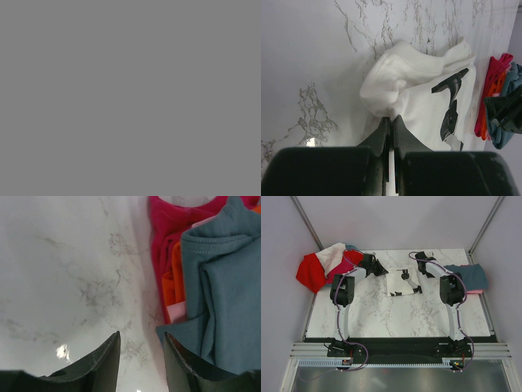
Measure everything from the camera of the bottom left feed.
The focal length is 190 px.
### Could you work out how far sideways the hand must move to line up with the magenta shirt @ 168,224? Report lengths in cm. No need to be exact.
right by 2 cm

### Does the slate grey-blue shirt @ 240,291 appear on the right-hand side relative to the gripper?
yes

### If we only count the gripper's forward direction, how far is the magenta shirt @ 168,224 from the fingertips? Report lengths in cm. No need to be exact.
roughly 8 cm

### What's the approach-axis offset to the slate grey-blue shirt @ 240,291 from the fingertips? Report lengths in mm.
roughly 32 mm

